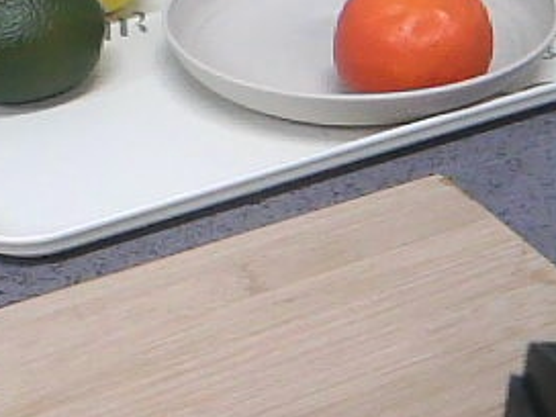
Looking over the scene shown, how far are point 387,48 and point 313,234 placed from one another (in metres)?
0.105

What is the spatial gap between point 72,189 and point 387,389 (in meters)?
0.181

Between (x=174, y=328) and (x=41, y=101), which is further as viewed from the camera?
(x=41, y=101)

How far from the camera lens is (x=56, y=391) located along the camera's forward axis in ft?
1.020

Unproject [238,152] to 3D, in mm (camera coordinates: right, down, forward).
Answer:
(-18, -25, 449)

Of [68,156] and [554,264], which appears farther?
[68,156]

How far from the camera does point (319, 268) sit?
35.9 cm

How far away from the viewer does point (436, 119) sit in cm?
44.6

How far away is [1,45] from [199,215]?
0.421 feet

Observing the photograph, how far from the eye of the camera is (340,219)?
38.3cm

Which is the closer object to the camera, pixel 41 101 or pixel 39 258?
pixel 39 258

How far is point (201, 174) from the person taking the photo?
1.428 ft

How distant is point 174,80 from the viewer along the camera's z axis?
508mm

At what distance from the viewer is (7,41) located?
1.479ft

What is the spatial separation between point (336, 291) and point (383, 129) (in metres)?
0.132

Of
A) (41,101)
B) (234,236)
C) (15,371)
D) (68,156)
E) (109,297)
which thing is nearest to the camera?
(15,371)

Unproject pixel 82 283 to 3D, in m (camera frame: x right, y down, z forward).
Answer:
(-0.070, 0.027, 0.355)

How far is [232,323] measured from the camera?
0.336 metres

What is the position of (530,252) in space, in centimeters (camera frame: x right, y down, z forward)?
(8.8, 1.5, 36.2)

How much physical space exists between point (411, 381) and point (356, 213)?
0.090m

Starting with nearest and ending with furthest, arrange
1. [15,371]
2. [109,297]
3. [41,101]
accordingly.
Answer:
1. [15,371]
2. [109,297]
3. [41,101]

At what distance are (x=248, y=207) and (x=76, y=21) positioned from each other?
0.129 metres

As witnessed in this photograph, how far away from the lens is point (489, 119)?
46.6 centimetres
